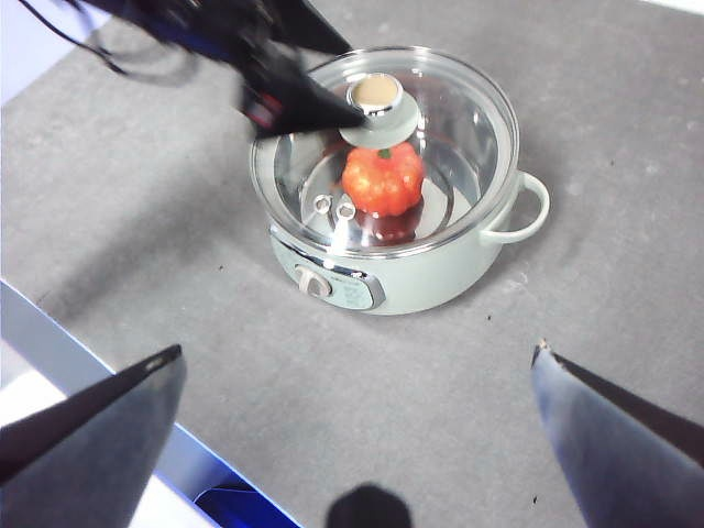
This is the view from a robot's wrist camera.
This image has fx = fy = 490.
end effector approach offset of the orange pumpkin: 351 millimetres.
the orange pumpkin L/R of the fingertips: Right.
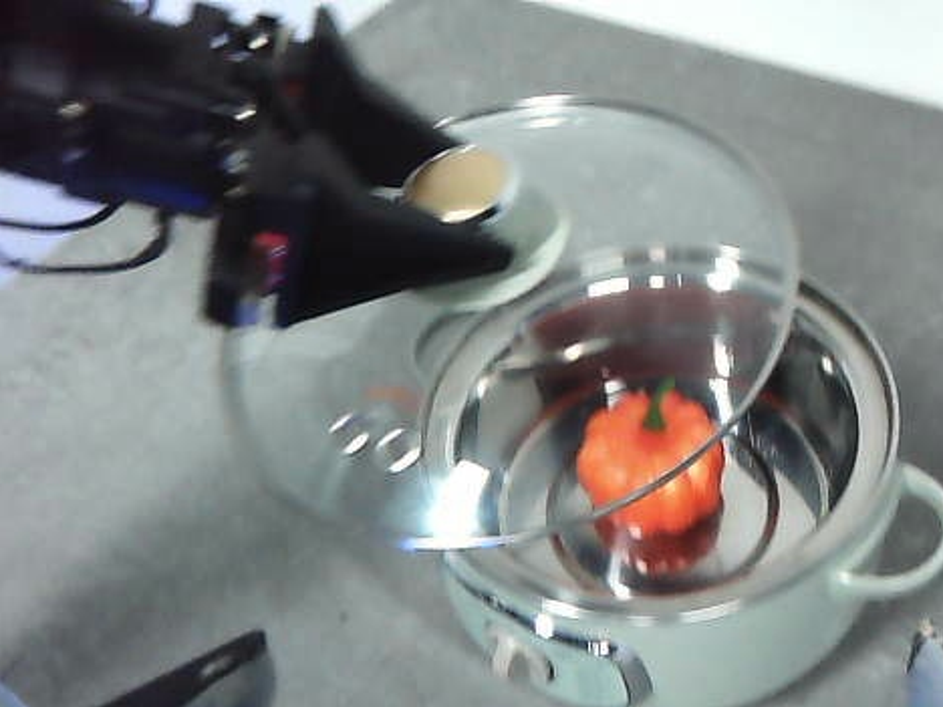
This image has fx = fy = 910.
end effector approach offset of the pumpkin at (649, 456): 334 millimetres.
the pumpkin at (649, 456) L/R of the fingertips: Right.
